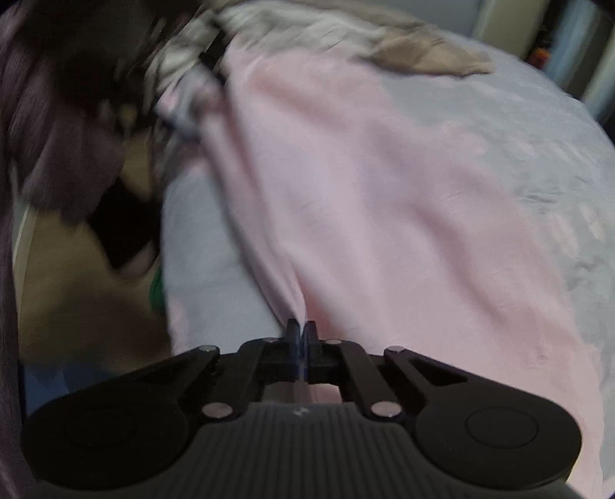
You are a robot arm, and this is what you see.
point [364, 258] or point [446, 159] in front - point [364, 258]
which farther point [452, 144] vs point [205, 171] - point [452, 144]
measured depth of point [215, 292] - 185 mm
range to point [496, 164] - 286 mm
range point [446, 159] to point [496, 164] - 89 mm
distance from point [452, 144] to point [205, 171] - 275 mm
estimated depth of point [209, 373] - 77 mm
